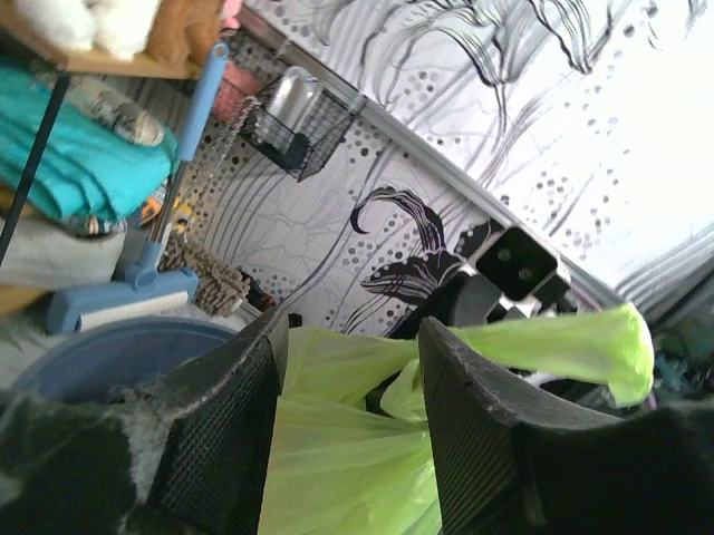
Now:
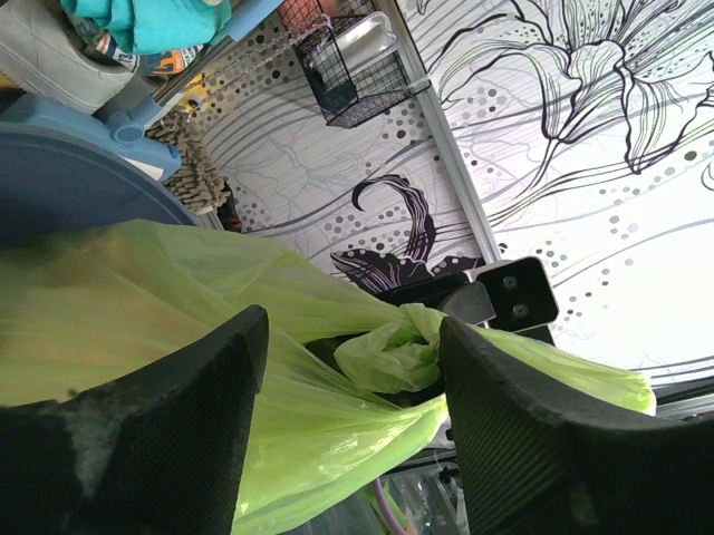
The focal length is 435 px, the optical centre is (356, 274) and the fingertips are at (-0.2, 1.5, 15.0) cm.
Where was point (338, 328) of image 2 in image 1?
[378, 376]
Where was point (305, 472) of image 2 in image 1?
[407, 508]
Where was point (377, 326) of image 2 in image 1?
[406, 362]
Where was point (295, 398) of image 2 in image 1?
[371, 453]
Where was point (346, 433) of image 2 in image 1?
[422, 463]
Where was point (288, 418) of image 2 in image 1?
[373, 471]
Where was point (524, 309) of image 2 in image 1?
[527, 271]
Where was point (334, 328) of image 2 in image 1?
[375, 378]
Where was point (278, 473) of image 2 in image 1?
[388, 517]
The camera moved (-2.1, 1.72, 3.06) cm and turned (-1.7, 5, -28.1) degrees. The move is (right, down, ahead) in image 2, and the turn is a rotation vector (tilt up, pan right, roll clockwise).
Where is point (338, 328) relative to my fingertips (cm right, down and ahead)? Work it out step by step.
Same point in image 1: (378, 376)
Lens distortion: small
Without the rotation = (378, 376) rotated by (1.7, -5, 28.1) degrees = (294, 353)
Disparity in x = 294 - 338 = -44 px
Pixels from centre = 294 - 356 = -62 px
Depth = (focal length * move right - pixels from centre * move ahead) / disparity = (435 * (-2.1) - (-62) * 3.06) / (-44) = (-913.5 - (-189.72)) / (-44) = -723.78 / (-44) = 16.4 cm
Right of the camera = (x - centre x) * depth / focal length = (338 - 356) * 16.4 / 435 = -0.7 cm
Down from the camera = (y - centre y) * depth / focal length = (328 - 274) * 16.4 / 435 = 2.0 cm
From the fingertips = (right, down, depth) - fingertips = (-0.7, 2.0, 16.4) - (-0.2, 1.5, 15.0) = (-0.5, 0.5, 1.4) cm
Between the fingers? maybe
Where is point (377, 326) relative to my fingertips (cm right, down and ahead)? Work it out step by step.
Same point in image 1: (406, 362)
Lens distortion: small
Without the rotation = (406, 362) rotated by (1.7, -5, 28.1) degrees = (325, 353)
Disparity in x = 325 - 377 = -52 px
Pixels from centre = 325 - 356 = -31 px
Depth = (focal length * move right - pixels from centre * move ahead) / disparity = (435 * (-2.1) - (-31) * 3.06) / (-52) = (-913.5 - (-94.86)) / (-52) = -818.64 / (-52) = 15.7 cm
Right of the camera = (x - centre x) * depth / focal length = (377 - 356) * 15.7 / 435 = 0.8 cm
Down from the camera = (y - centre y) * depth / focal length = (326 - 274) * 15.7 / 435 = 1.9 cm
From the fingertips = (right, down, depth) - fingertips = (0.8, 1.9, 15.7) - (-0.2, 1.5, 15.0) = (1.0, 0.4, 0.7) cm
Between the fingers? yes
